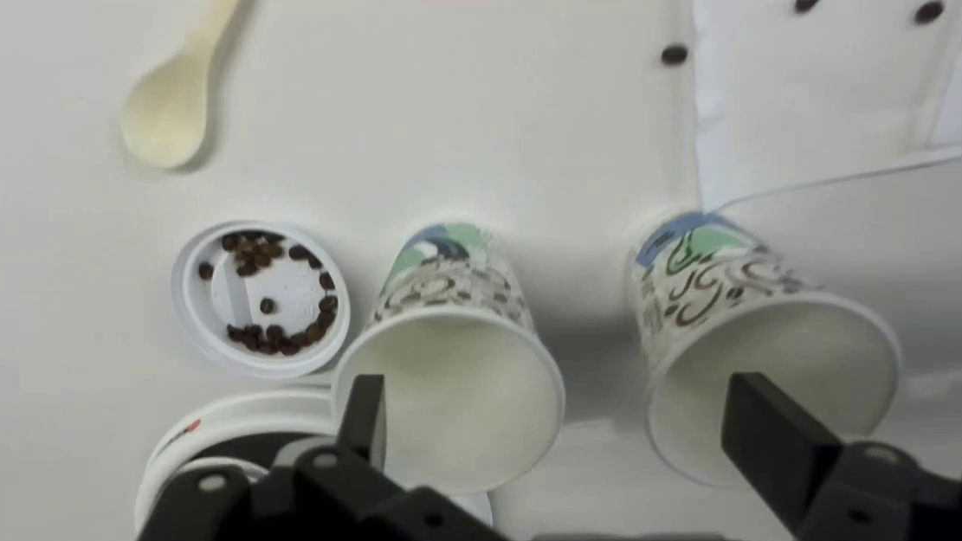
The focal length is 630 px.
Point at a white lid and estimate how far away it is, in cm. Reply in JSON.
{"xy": [184, 286], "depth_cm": 33.4}
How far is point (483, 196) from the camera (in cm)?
30.9
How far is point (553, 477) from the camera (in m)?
0.410
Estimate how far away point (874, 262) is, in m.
0.321
